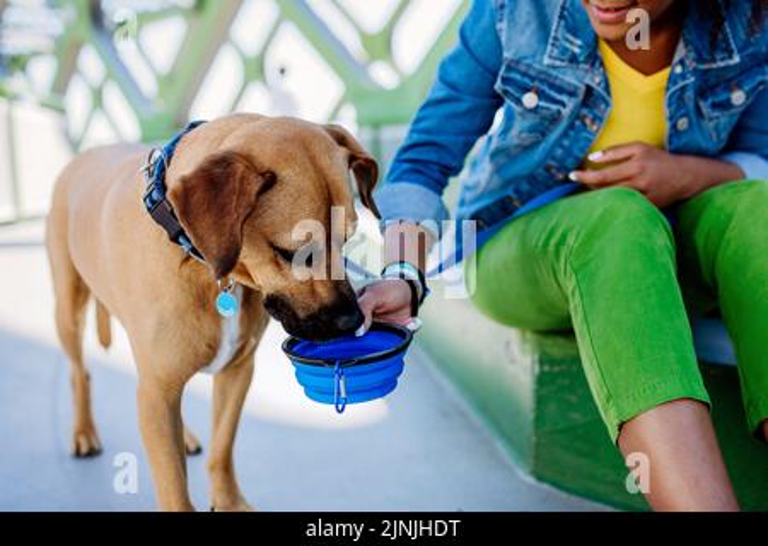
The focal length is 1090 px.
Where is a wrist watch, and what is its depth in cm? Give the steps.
Location: (412, 282)
Edge pixels: (395, 263), (422, 302)
Size in pixels = sqrt((422 - 395)^2 + (302 - 263)^2) = 47 px
Actual size ≈ 5.6 cm
Distance = focal length * actual size / size in pixels = 1090 * 5.6 / 47 = 129.9 cm
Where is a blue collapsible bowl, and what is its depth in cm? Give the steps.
Location: (350, 365)
Edge pixels: (296, 376), (405, 352)
Size in pixels = sqrt((405 - 296)^2 + (376 - 352)^2) = 112 px
Actual size ≈ 11.3 cm
Distance = focal length * actual size / size in pixels = 1090 * 11.3 / 112 = 110.0 cm
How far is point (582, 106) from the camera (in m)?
1.355
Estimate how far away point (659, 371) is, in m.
1.030
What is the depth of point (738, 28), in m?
1.321
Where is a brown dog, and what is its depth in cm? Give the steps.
Location: (180, 289)
Edge pixels: (94, 453), (282, 118)
Size in pixels = sqrt((282 - 94)^2 + (453 - 118)^2) = 384 px
Actual size ≈ 44.4 cm
Distance = focal length * actual size / size in pixels = 1090 * 44.4 / 384 = 126.0 cm
